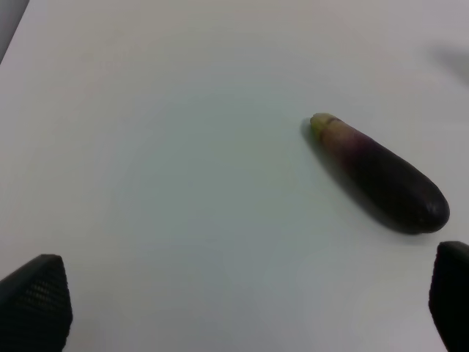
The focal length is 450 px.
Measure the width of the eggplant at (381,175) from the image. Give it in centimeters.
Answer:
Approximately 4.4 centimeters
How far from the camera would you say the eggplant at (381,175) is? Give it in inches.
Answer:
Approximately 15.4 inches
